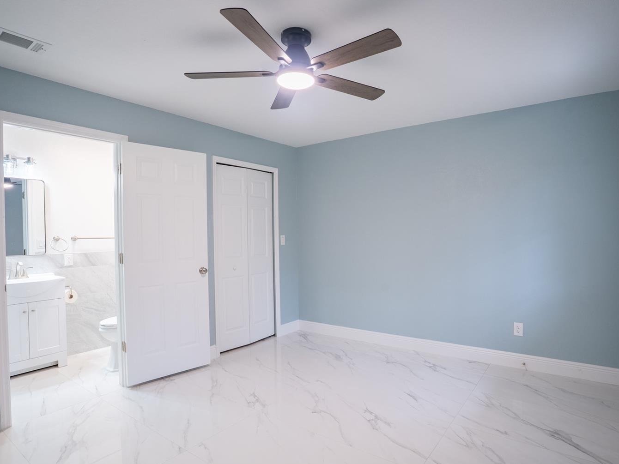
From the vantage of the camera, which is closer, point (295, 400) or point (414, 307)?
point (295, 400)

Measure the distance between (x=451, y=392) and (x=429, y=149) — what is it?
2437 millimetres

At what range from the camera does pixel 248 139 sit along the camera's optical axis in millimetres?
4245

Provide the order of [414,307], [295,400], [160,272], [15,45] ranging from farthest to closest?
[414,307], [160,272], [295,400], [15,45]

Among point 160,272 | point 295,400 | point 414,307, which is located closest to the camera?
point 295,400

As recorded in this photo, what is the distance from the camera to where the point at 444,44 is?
2.18m

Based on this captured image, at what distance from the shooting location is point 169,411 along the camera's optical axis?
8.70 ft

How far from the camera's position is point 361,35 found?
2.12 m

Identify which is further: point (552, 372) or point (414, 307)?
point (414, 307)

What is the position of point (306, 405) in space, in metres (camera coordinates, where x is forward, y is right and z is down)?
(2.69, -0.02, 1.34)

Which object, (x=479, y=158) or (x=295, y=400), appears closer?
(x=295, y=400)

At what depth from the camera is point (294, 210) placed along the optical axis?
16.1 ft

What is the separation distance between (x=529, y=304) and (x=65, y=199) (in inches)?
204

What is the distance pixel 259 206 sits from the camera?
14.7 ft

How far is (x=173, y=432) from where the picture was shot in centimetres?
237

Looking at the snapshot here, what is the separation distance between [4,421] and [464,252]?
4063 mm

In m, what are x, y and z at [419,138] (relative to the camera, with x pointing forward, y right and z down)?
(3.86, 1.24, -1.05)

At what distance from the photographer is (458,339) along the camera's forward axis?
11.8 ft

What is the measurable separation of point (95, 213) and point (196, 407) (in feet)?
9.69

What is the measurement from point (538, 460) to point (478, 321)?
65.2 inches

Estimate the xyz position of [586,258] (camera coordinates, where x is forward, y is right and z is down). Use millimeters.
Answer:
(2981, 2447, 237)

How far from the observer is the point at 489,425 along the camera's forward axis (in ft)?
7.59

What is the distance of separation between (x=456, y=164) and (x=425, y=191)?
16.7 inches
